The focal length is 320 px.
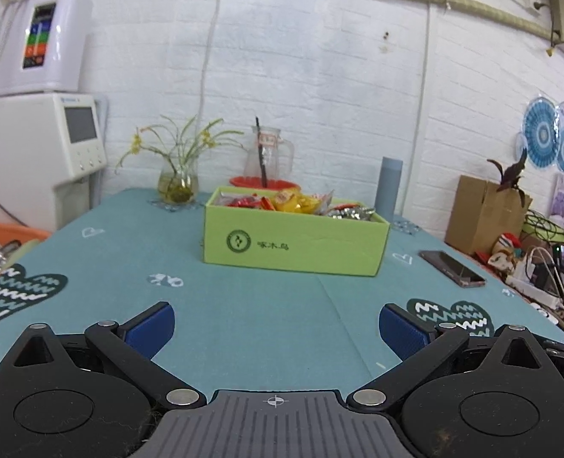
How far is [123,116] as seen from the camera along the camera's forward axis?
2.694 feet

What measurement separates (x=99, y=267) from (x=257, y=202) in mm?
291

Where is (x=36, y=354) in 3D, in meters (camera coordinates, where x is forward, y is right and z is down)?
(0.068, -0.074, 0.037)

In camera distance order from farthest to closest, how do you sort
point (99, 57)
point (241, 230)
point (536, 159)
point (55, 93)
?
1. point (536, 159)
2. point (99, 57)
3. point (55, 93)
4. point (241, 230)

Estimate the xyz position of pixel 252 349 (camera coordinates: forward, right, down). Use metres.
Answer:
(0.302, -0.030, 0.121)

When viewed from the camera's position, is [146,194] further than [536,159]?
No

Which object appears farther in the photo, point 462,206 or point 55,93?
point 462,206

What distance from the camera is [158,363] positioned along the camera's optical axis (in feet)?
0.85

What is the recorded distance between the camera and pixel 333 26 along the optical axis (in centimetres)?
81.0

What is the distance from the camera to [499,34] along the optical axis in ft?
2.78

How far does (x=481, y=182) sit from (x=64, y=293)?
3.684 ft

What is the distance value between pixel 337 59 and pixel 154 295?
0.83 m

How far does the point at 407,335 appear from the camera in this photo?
108 millimetres

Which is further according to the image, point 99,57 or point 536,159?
point 536,159

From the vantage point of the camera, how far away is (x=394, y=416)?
59mm

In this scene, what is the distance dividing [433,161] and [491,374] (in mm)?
1064

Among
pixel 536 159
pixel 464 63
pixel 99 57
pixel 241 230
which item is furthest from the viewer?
pixel 536 159

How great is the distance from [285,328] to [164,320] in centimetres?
24.4

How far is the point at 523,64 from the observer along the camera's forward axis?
89.1 centimetres

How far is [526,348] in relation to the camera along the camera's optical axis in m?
0.07

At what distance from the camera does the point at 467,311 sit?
418mm

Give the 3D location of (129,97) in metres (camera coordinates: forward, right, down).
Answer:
(0.806, -0.450, -0.393)

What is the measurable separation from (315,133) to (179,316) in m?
0.72
